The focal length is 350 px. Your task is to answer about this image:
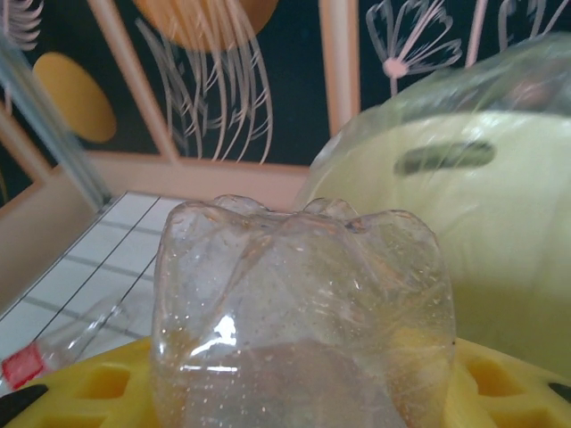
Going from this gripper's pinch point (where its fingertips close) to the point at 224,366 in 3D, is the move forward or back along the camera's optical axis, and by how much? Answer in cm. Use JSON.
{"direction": "back", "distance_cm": 3.1}

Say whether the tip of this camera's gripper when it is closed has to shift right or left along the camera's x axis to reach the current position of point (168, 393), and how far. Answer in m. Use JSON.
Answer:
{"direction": "left", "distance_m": 0.023}

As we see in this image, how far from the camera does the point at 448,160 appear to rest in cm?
31.6

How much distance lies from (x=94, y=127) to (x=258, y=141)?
0.368m

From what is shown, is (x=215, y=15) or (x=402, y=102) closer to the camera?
(x=402, y=102)

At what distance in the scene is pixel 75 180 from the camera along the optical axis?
0.795 metres

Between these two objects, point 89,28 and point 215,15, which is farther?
point 89,28

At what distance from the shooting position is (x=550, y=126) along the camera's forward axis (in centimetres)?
27.4

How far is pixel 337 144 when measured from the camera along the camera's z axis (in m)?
0.284

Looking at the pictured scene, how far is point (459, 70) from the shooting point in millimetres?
279

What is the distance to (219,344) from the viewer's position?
6.3 centimetres

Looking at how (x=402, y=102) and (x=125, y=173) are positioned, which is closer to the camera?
(x=402, y=102)

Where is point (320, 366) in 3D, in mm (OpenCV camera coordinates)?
(6, 27, 63)

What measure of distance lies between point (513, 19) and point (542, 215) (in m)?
0.209

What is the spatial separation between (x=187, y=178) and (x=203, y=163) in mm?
69

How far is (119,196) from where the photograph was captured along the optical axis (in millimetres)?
839

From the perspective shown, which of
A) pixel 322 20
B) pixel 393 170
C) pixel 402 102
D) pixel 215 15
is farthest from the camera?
pixel 215 15

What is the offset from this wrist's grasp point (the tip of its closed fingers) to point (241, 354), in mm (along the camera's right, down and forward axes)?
(-10, -10, -31)

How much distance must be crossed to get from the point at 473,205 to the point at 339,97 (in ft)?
0.777

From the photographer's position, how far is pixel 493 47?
15.15 inches

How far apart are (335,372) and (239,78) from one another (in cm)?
51.7

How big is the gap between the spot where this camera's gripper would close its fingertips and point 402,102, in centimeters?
24.3

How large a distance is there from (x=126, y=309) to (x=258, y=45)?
0.460 m

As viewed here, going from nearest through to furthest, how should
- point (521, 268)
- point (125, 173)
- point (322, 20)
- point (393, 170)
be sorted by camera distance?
point (393, 170) < point (521, 268) < point (322, 20) < point (125, 173)

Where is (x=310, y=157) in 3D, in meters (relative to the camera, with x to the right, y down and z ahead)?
(0.040, -0.098, 0.575)

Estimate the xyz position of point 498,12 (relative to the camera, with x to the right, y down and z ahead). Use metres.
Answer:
(0.221, -0.213, 0.362)

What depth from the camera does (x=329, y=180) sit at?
10.58 inches
